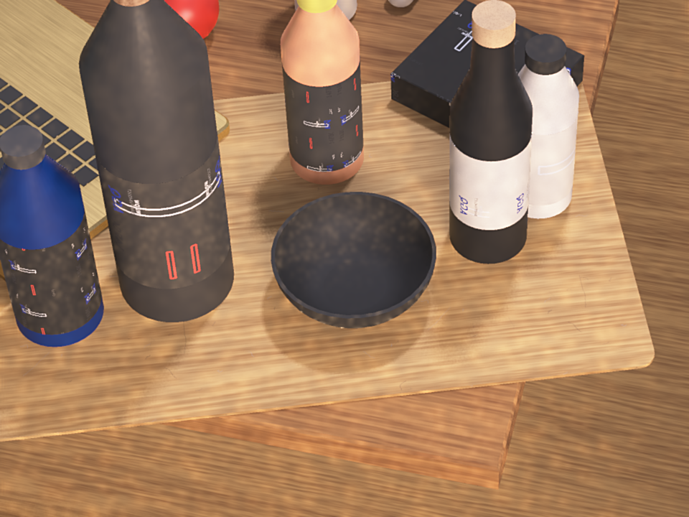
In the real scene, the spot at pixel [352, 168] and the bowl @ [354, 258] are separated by 0.3 ft, point to point.
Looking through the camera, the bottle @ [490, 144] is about 4.8 ft away.
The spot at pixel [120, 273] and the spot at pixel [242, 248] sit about 0.3 ft from each other.
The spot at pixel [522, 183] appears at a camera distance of 5.0 ft.
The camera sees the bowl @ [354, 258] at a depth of 5.2 ft.
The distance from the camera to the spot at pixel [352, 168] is 5.4 ft.
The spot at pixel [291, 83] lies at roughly 5.1 ft from the camera.
